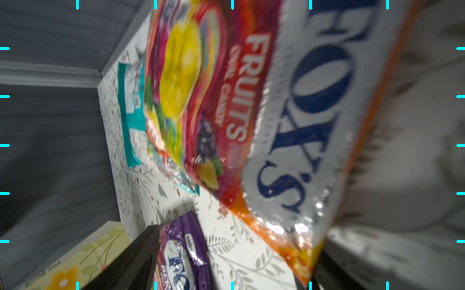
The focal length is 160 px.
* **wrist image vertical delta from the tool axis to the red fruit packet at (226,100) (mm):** up by 69
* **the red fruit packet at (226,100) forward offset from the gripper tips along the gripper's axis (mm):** 14
